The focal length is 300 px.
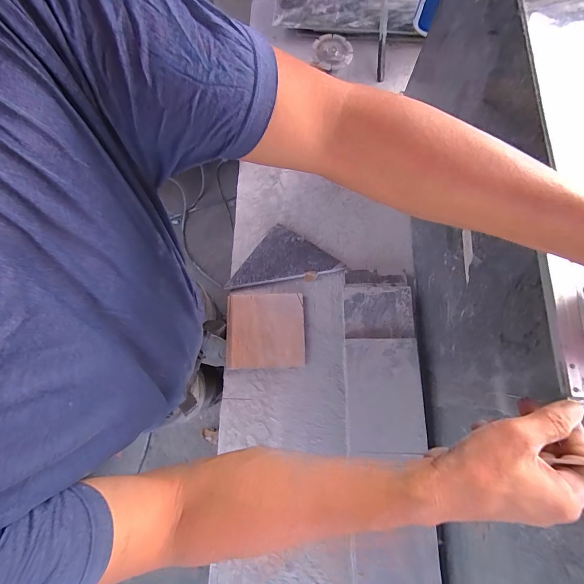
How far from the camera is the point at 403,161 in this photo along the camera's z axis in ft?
0.749

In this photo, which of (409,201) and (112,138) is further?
(409,201)

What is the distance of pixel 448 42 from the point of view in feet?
2.071

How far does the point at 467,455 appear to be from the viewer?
0.241 metres

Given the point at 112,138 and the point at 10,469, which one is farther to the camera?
the point at 112,138

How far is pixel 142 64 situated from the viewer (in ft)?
0.554

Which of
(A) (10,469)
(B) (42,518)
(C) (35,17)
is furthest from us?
(B) (42,518)

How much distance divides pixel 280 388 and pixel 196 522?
16.88 inches

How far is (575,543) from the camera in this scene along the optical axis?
0.299 metres

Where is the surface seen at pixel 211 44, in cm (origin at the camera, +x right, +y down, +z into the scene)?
(-4.8, -14.6, 18.0)

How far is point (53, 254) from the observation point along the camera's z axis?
178 millimetres

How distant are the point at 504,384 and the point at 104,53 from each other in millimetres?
519

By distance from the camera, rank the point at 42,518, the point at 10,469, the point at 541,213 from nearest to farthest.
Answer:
the point at 10,469
the point at 42,518
the point at 541,213

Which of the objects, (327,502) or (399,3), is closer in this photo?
(327,502)

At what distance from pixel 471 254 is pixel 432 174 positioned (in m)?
0.329

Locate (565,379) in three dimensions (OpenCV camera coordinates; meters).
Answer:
(0.250, 0.080, 0.278)

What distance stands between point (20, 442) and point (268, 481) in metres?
0.192

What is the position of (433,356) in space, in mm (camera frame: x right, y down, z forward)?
(288, 131, 618)

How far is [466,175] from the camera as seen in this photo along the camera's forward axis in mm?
221

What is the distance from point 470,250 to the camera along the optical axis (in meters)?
0.501

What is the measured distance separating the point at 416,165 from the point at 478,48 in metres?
0.439

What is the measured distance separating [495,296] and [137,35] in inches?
18.78

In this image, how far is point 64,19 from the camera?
14.7cm
